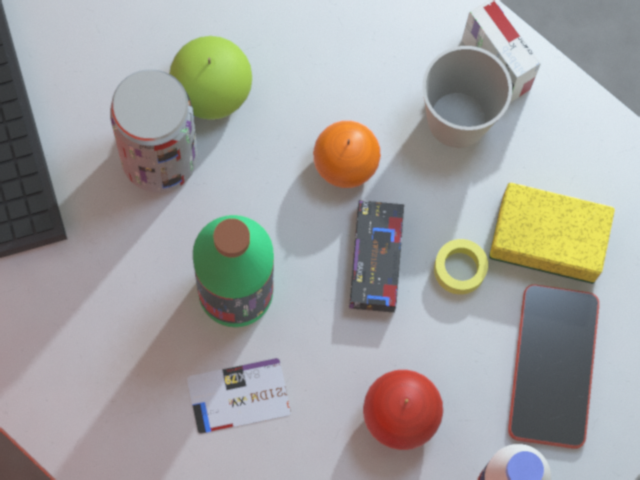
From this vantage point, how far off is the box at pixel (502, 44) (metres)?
about 1.59 m
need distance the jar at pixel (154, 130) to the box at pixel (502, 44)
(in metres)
about 0.34 m
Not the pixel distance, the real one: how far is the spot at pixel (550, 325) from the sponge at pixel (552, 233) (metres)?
about 0.08 m
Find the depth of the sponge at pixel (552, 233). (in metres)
about 1.57 m
